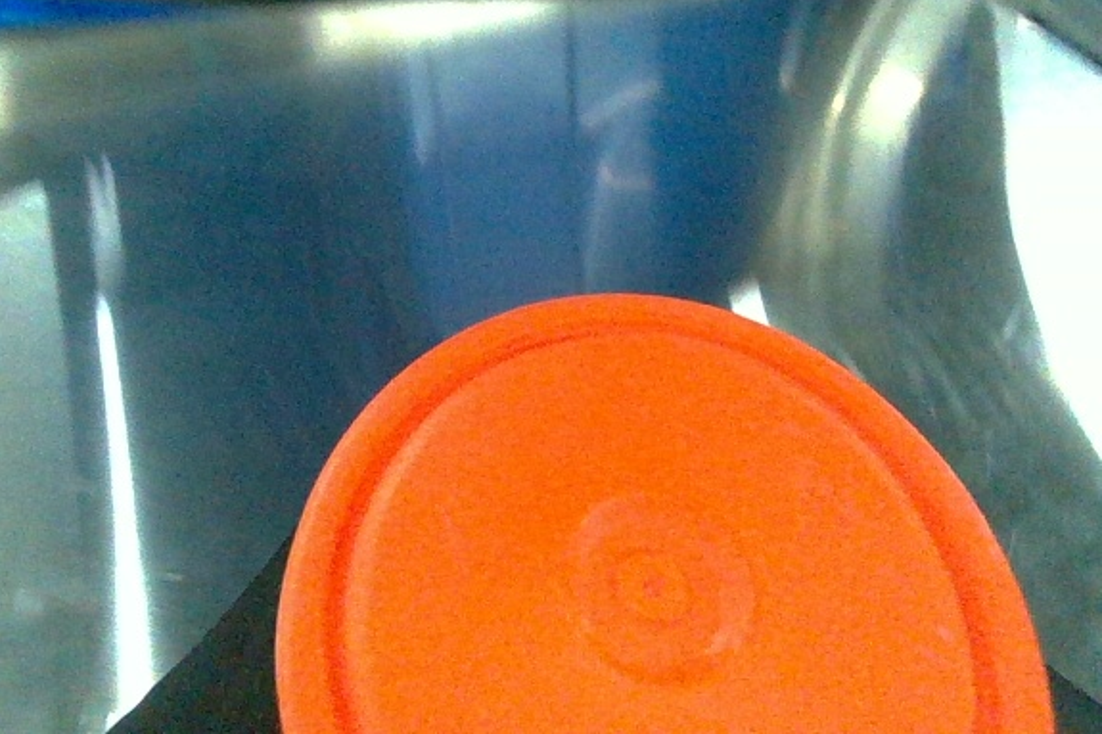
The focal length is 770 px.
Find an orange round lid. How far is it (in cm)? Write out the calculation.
Pixel: (767, 595)
Endpoints: (305, 514), (980, 514)
Size in the image = 980 − 305 = 675 px
Actual size ≈ 5.7 cm
Distance from the camera = focal length × actual size ÷ size in the image = 770 × 5.7 ÷ 675 = 6.5 cm
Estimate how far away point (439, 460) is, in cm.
6.5
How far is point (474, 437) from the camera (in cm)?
6.5
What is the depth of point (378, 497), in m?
0.064
